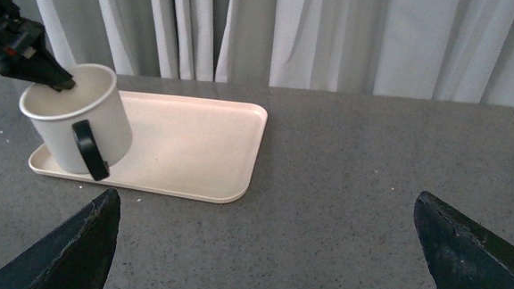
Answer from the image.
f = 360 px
In this shot, the vertical image direction of the mug with respect to the handle is up.
For the handle to line up with the gripper, a person would need to move it in this view to the right.
As seen in the photo, from the gripper the mug is off to the left.
